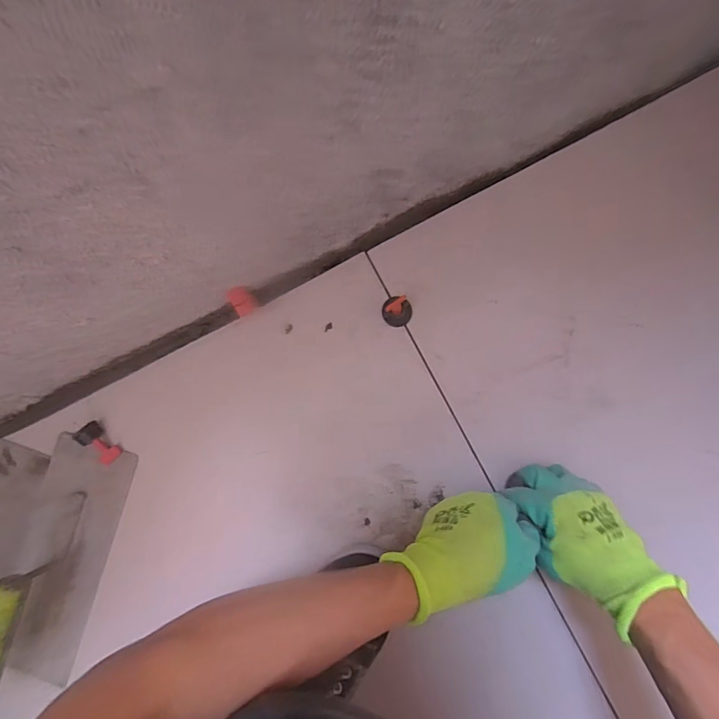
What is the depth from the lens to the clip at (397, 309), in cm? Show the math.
Opposite edges: (396, 296), (396, 327)
True size across the view ≈ 3.6 cm
Apparent size = 327 - 296 = 31 px
Focal length ≈ 420 px
Depth = focal length * true size / apparent size = 420 * 3.6 / 31 = 48.8 cm
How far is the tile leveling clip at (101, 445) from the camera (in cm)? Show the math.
Opposite edges: (84, 425), (113, 461)
True size across the view ≈ 5.6 cm
Apparent size = sqrt((113 - 84)^2 + (461 - 425)^2) = 46 px
Depth = focal length * true size / apparent size = 420 * 5.6 / 46 = 51.1 cm
